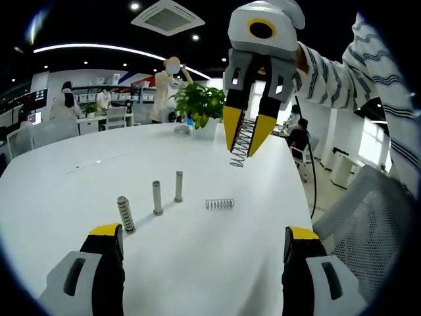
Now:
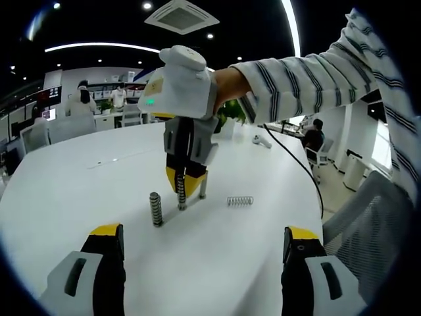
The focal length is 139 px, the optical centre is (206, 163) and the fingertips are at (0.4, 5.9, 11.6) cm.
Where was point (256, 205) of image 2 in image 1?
[238, 207]
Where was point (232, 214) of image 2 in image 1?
[213, 217]
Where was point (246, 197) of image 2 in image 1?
[226, 199]
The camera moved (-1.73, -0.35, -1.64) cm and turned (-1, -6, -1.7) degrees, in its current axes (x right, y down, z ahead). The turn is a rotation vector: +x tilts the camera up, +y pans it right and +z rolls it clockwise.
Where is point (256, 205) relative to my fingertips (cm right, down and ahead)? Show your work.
In image 1: (238, 207)
Lens distortion: small
With the camera's turn undone = (238, 207) rotated by (1, 6, 1.7) degrees = (252, 207)
Parallax in x = 252 - 256 = -4 px, too small to triangulate
Estimated depth ≈ 26.4 cm
Right of the camera ≈ 10.2 cm
Down from the camera ≈ 8.6 cm
From the fingertips = (right, down, depth) - fingertips = (10.2, 8.6, 26.4) - (0.4, 5.9, 11.6) = (9.8, 2.7, 14.8) cm
Would closing now pinch that exact spot? no
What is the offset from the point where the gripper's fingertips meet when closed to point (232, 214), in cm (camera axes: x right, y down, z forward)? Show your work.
In image 1: (213, 217)
Lens distortion: small
With the camera's turn undone = (213, 217) rotated by (1, 6, 1.7) degrees = (226, 215)
Parallax in x = 226 - 232 = -6 px, too small to triangulate
Estimated depth ≈ 23.6 cm
Right of the camera ≈ 4.6 cm
Down from the camera ≈ 9.1 cm
From the fingertips = (right, down, depth) - fingertips = (4.6, 9.1, 23.6) - (0.4, 5.9, 11.6) = (4.2, 3.2, 12.0) cm
Would closing now pinch that exact spot? no
